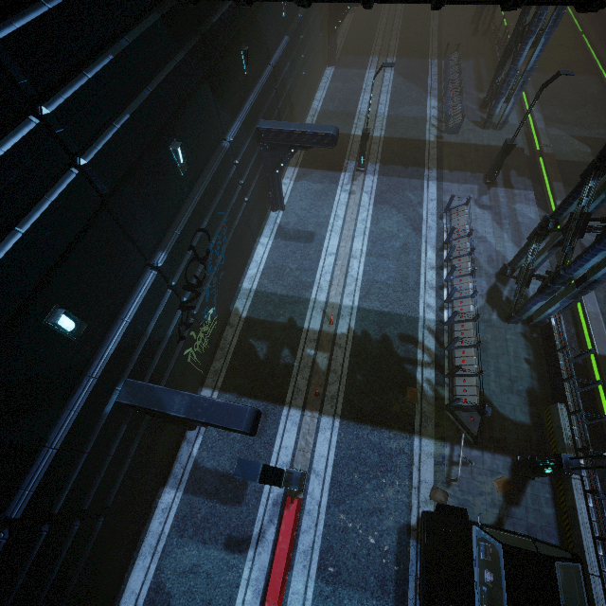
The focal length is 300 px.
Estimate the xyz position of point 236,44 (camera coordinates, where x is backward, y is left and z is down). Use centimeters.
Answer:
(-1096, 241, -937)

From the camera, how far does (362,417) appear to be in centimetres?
1175

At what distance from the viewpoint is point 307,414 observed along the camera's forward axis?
11.9 metres

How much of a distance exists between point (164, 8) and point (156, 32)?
74 cm

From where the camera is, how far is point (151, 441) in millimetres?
9898

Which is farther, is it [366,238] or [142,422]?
[366,238]

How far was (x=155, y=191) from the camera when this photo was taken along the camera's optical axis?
8109 millimetres

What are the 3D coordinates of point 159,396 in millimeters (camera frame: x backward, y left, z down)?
(-7562, 3580, 2328)

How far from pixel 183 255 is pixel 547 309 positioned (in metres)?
13.8

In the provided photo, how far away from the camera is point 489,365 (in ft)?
41.0

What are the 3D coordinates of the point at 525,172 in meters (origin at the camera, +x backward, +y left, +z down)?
(-18.31, -13.42, -7.87)

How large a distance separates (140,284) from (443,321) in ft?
39.6

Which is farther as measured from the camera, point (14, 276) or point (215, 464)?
point (215, 464)

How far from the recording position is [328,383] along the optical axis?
12508mm

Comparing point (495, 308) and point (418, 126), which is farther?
point (418, 126)

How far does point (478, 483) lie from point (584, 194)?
10253 millimetres

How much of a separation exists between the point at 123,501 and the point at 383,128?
24.5 m

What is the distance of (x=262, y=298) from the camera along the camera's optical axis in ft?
48.2

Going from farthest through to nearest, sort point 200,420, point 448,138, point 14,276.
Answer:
1. point 448,138
2. point 200,420
3. point 14,276

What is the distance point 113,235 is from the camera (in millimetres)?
6965

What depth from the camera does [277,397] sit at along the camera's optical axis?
12.3 m

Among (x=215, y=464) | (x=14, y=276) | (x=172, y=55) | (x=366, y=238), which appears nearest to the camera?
(x=14, y=276)

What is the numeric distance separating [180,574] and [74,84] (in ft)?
43.3
